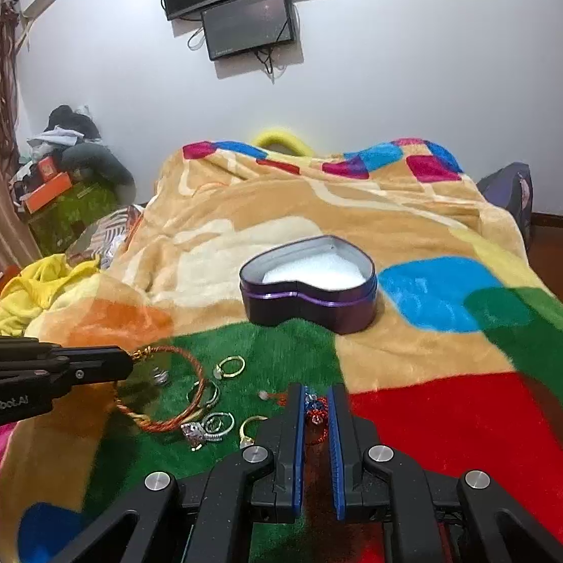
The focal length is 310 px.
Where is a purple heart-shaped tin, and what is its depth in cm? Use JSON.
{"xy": [341, 309], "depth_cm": 20.0}
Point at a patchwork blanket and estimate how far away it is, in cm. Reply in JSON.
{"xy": [470, 369], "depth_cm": 16.3}
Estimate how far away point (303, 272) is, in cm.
24.2
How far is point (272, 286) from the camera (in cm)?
21.2
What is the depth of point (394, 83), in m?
1.059
